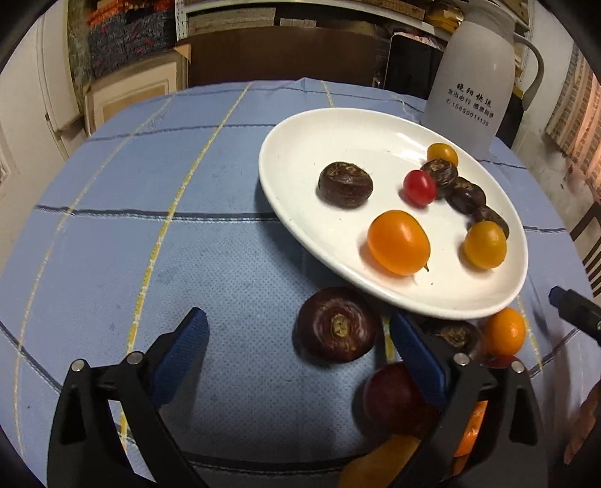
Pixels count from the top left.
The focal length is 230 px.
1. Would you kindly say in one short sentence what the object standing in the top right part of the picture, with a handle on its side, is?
It is a pale grey-white jug with dark writing on it.
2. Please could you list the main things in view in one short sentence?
There is a white plate, a jug, various fruits, some dark brown round items, a blue tablecloth and a black gripper.
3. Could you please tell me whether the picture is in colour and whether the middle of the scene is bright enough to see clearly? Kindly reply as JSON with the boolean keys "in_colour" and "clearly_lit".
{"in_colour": true, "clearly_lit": true}
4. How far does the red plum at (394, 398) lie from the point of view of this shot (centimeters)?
7.7 cm
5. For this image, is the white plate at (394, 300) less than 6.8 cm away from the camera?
no
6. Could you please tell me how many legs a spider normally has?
Eight legs
